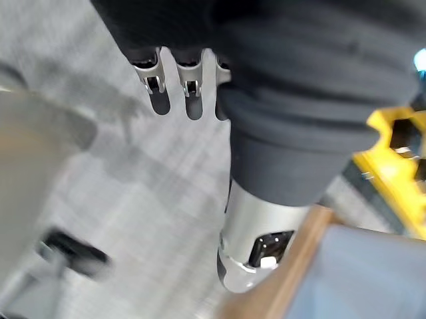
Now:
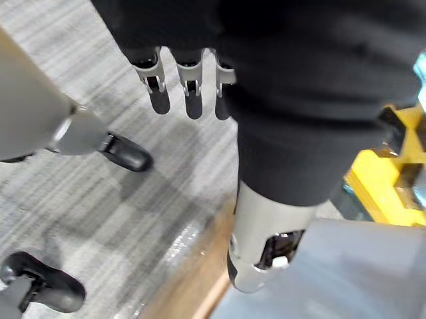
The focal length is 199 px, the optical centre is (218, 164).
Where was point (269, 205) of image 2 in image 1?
on the gripper
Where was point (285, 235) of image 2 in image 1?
on the gripper
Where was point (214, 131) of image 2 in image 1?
hidden
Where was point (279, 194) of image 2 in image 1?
on the gripper
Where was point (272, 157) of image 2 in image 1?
on the gripper
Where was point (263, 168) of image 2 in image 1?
on the gripper
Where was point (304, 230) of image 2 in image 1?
on the gripper
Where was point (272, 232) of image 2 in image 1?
on the gripper
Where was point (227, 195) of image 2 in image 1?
hidden
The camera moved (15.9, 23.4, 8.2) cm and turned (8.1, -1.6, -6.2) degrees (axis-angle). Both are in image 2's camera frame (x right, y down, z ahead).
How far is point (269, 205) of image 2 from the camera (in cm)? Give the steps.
Same point in image 1: it moves with the camera, so can't triangulate
Depth: about 8.1 cm
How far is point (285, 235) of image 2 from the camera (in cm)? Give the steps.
Same point in image 1: it moves with the camera, so can't triangulate
Depth: about 9.0 cm
